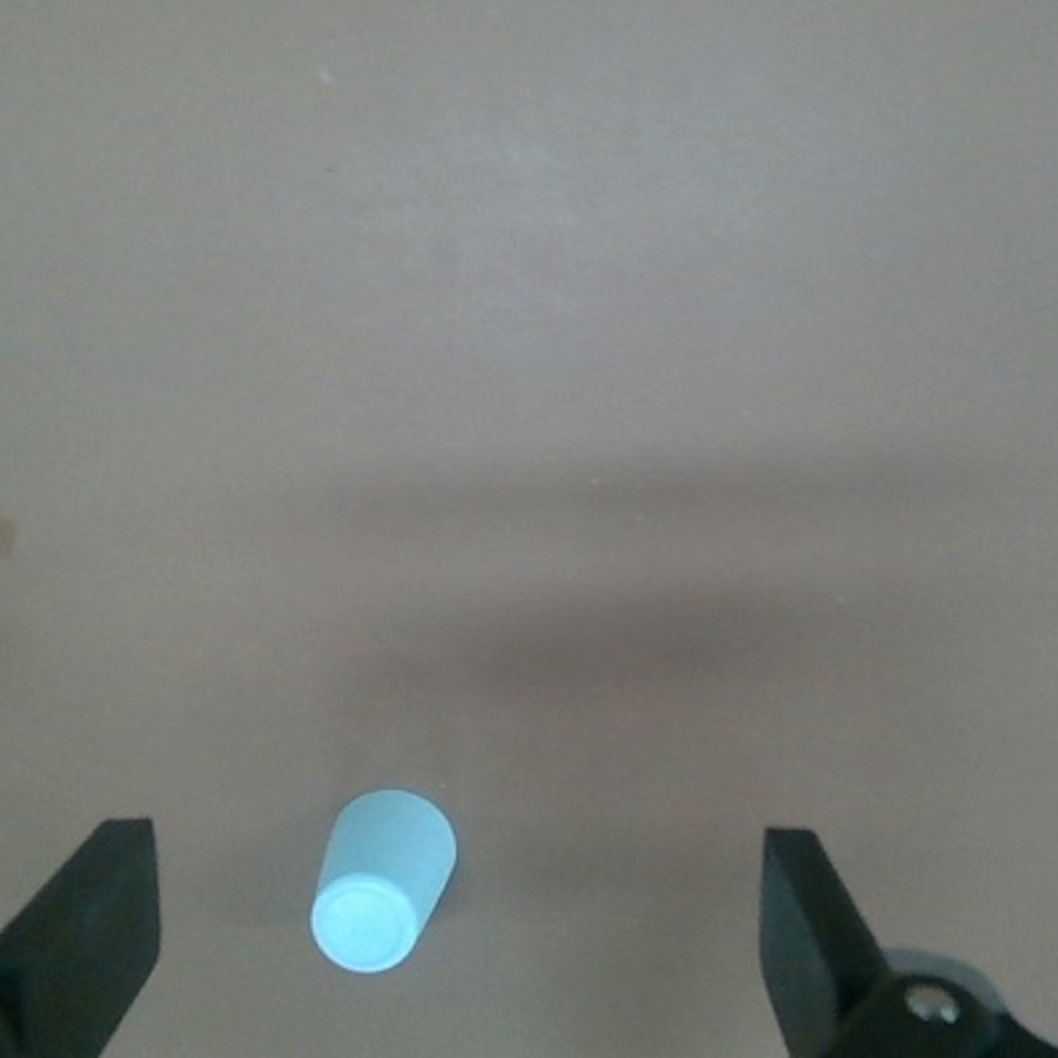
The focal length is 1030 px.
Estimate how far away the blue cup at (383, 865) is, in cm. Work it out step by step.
True size: about 10.0 cm
Edges: (336, 961), (418, 797)
Size in the image = sqrt((418 - 336)^2 + (961 - 797)^2) = 183 px
Depth = focal length * true size / size in the image = 1030 * 10.0 / 183 = 56.3 cm
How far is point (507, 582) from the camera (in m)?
0.589
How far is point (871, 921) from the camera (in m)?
0.610
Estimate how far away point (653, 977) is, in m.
0.622
